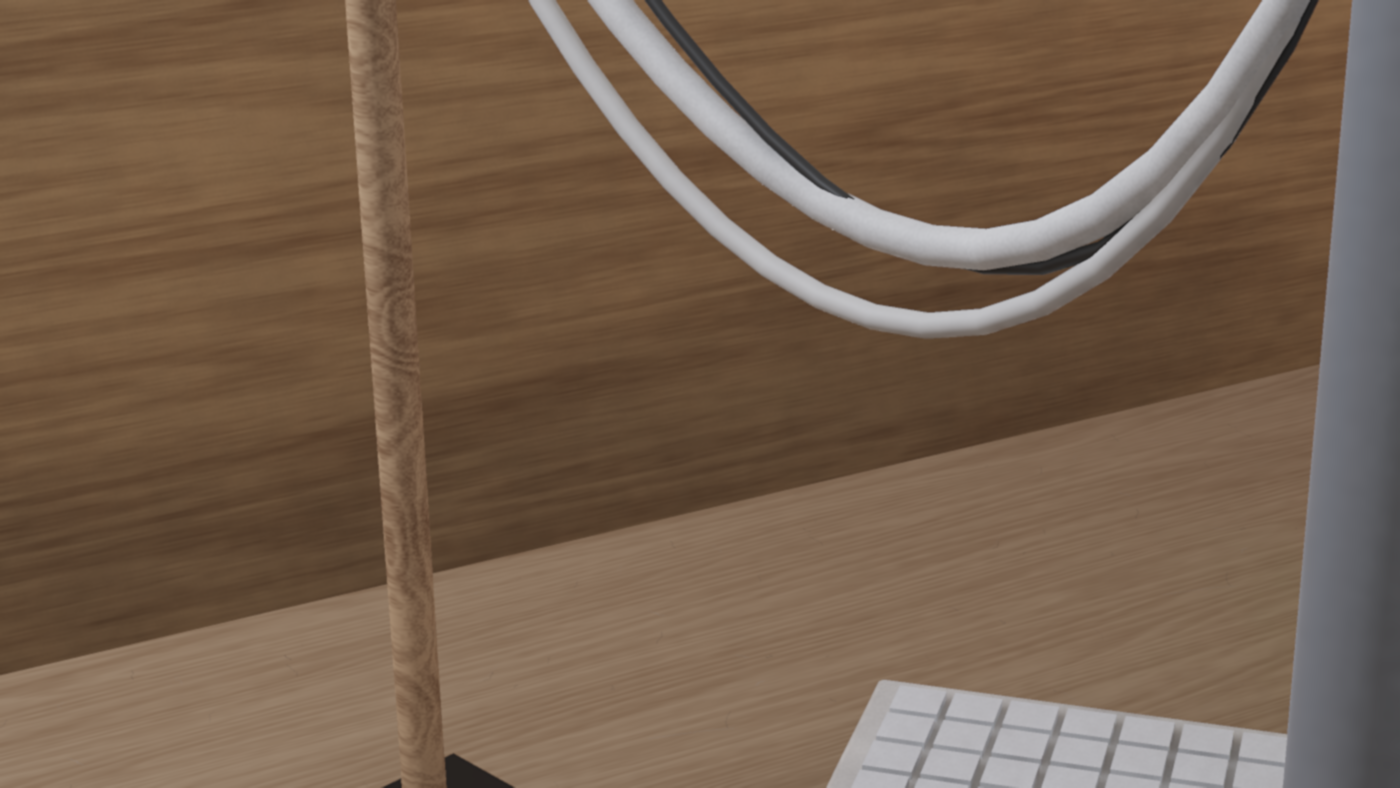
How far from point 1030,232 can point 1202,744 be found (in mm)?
330

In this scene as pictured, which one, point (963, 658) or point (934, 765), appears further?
point (963, 658)

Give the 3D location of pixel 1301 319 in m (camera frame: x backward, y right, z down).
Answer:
(-1.248, 0.320, -0.040)

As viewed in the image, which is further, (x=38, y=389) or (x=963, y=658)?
(x=38, y=389)

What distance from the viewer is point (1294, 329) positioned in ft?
4.093

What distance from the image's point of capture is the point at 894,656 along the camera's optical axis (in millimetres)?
850

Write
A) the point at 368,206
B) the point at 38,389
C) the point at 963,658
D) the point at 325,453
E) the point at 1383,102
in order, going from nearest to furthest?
the point at 1383,102
the point at 368,206
the point at 963,658
the point at 38,389
the point at 325,453

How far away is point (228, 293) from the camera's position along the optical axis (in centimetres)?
95.6

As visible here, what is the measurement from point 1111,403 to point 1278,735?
0.450 metres

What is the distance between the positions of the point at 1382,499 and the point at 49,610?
671 mm

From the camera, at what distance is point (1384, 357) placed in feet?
1.354

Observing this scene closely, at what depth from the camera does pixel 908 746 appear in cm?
75.7

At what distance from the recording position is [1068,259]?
18.61 inches

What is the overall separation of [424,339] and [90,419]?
0.145m

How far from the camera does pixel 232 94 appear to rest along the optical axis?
3.049ft

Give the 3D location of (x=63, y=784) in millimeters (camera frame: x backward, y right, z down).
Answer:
(-776, -210, 129)

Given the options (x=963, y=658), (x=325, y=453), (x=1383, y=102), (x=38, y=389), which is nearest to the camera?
(x=1383, y=102)

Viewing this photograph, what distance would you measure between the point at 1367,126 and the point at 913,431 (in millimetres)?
748

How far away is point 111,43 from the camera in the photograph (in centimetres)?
90.0

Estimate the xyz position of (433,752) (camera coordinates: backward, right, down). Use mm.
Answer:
(-697, -79, 106)

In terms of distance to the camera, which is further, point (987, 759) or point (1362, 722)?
point (987, 759)

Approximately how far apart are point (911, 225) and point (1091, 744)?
0.307m

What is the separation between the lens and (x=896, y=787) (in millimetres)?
734
